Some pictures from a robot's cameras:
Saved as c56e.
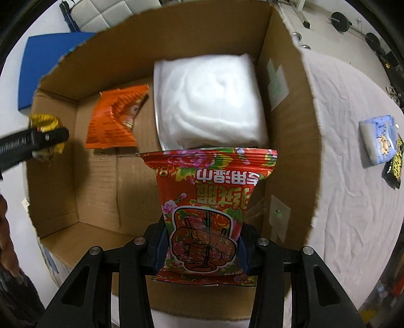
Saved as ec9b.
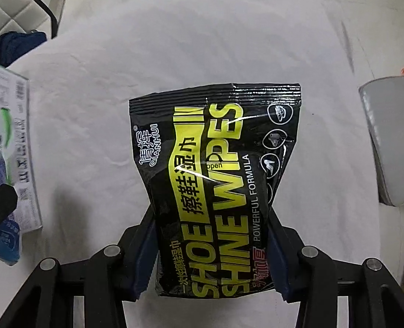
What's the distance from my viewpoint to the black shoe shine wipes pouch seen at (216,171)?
9.1 cm
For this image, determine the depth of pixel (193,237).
9.7 cm
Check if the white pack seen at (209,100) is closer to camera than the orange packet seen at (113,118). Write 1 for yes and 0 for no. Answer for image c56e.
1
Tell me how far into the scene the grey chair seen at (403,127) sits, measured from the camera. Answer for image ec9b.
48.9 cm
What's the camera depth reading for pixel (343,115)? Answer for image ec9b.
24.1 cm
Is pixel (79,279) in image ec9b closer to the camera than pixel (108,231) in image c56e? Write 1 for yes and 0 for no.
1
